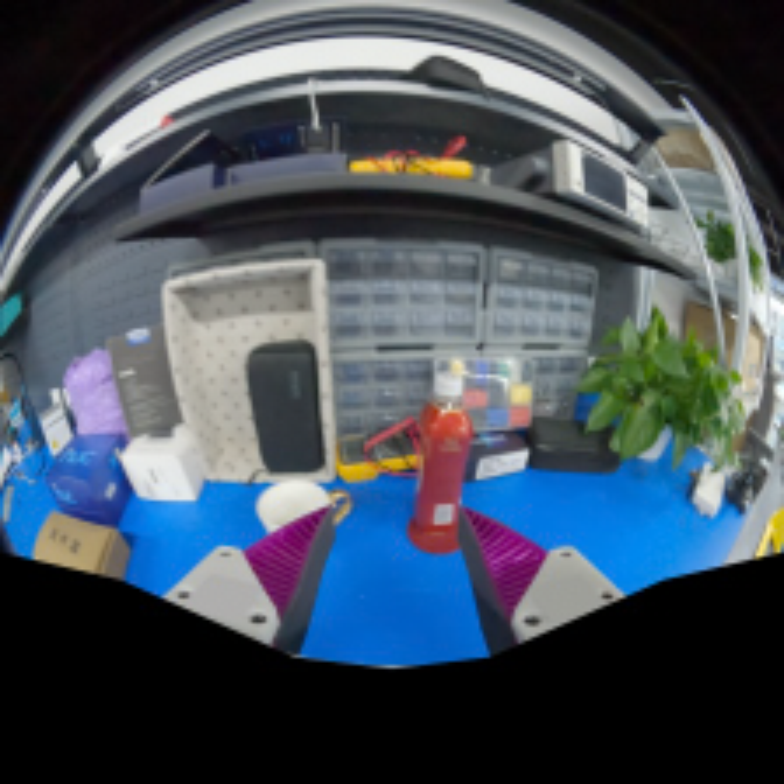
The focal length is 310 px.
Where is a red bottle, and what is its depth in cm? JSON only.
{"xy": [446, 428], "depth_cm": 32.4}
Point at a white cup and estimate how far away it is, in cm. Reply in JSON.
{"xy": [278, 505], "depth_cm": 33.8}
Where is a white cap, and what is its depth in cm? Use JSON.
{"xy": [446, 386], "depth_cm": 33.1}
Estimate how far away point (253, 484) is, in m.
0.478
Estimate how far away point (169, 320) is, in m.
0.353
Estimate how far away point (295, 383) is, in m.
0.427
